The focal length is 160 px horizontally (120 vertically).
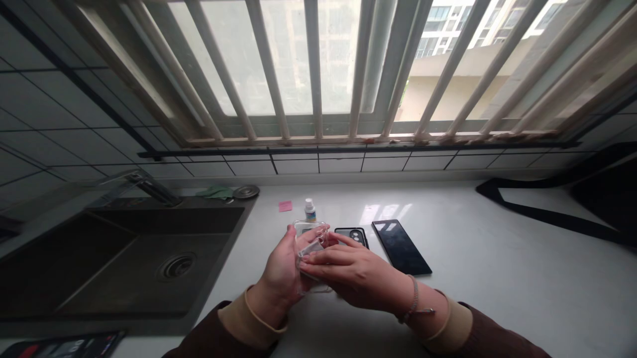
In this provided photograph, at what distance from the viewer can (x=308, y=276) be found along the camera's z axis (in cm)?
24.2

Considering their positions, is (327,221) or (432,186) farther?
(327,221)

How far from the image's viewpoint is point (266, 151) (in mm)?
495

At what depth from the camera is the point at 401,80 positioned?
37.1cm

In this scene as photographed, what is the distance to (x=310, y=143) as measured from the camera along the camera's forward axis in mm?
488

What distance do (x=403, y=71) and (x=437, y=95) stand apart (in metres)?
0.12

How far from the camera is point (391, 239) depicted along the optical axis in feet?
1.28

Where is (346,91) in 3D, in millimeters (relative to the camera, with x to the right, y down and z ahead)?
(154, -764, 1037)

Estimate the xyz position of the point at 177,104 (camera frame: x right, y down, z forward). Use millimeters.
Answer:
(-411, -282, 450)

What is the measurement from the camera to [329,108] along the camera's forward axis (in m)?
1.15

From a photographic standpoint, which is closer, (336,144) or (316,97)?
(316,97)

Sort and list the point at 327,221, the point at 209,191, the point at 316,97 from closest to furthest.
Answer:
the point at 316,97 → the point at 209,191 → the point at 327,221

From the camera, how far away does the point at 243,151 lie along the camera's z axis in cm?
49.5

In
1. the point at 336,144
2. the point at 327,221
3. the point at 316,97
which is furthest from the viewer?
the point at 327,221

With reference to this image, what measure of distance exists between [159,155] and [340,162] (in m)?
0.56

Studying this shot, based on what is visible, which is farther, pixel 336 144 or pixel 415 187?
pixel 415 187

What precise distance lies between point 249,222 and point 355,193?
646 mm

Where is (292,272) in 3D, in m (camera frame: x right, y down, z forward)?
(-0.046, 0.184, 0.237)

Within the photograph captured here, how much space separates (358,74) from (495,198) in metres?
0.64

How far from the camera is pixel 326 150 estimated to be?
0.50 m

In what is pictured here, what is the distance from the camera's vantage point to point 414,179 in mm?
587

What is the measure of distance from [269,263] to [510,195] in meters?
0.70

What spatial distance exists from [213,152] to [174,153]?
11.6cm
